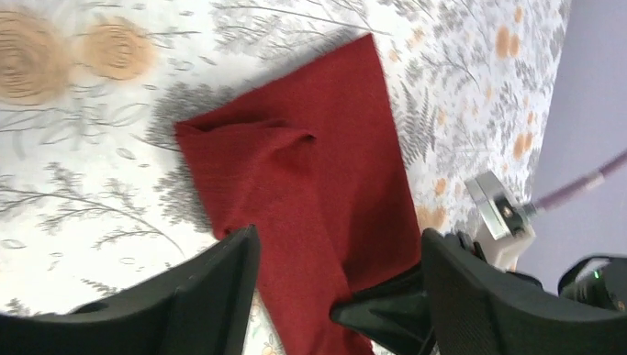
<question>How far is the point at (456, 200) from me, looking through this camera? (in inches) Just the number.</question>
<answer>19</answer>
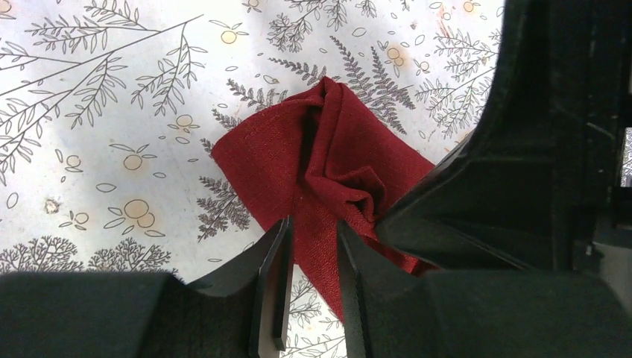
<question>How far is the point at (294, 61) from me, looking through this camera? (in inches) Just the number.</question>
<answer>8</answer>
